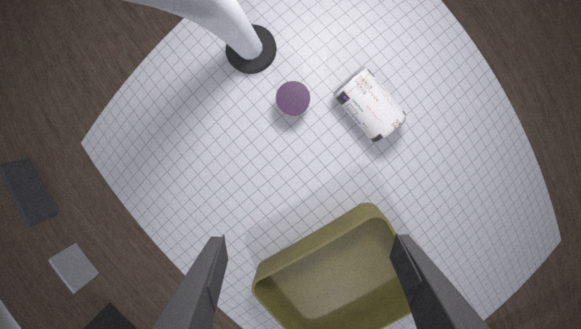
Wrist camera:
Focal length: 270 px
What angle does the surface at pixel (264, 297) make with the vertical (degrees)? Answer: 0°.
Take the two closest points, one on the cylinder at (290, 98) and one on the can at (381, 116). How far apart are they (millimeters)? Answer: 37 mm.
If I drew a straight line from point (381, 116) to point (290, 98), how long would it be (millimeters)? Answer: 143 mm.
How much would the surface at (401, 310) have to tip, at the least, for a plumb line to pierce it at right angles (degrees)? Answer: 90°.
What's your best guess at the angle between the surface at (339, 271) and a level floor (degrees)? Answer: 0°.
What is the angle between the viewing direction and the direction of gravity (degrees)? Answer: 9°.
